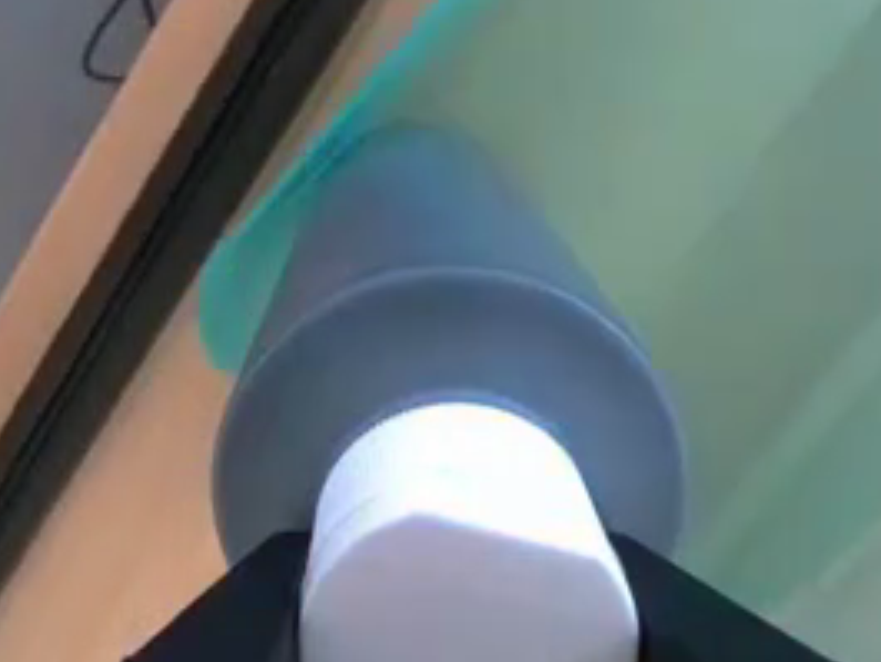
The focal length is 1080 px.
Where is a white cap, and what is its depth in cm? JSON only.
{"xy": [470, 610], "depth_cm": 8.4}
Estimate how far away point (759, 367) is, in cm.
27.1
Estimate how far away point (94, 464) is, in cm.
28.6
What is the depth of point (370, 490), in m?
0.089
